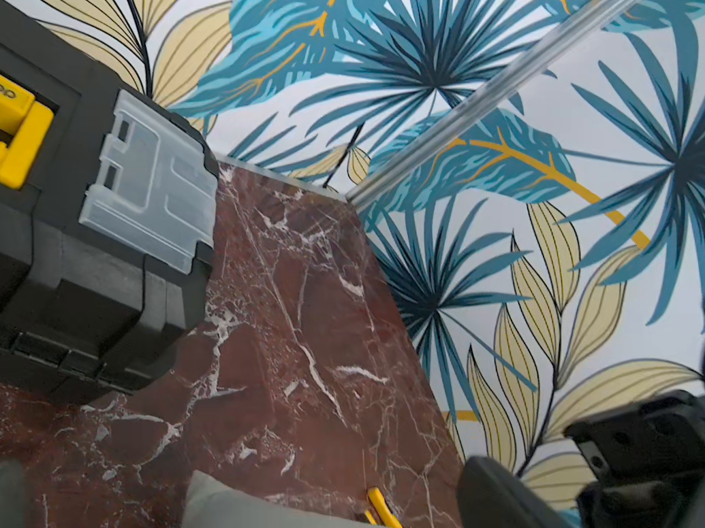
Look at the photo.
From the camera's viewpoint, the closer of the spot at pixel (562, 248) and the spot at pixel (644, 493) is the spot at pixel (644, 493).
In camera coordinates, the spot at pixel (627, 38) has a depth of 32.1 inches.
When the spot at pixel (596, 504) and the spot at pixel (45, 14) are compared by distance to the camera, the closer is the spot at pixel (596, 504).
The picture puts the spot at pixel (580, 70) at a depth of 33.4 inches.
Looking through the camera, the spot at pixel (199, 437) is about 17.8 inches away.
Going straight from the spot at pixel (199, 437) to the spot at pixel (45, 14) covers 18.0 inches.
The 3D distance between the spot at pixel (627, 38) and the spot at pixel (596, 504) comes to 29.8 inches.
